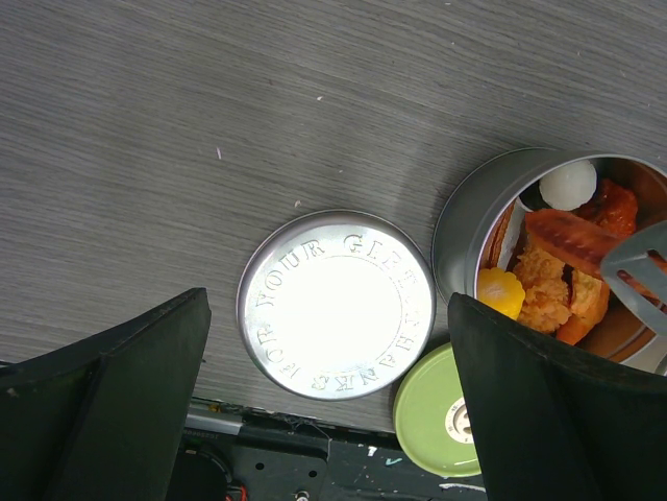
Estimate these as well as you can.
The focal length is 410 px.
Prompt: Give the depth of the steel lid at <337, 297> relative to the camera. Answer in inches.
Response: Maybe 10.4 in.

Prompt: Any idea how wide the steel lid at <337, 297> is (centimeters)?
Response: About 12.8 cm.

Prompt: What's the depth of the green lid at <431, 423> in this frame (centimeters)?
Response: 30.1 cm or so.

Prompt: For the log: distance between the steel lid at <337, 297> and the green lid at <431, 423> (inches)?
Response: Close to 4.9 in.

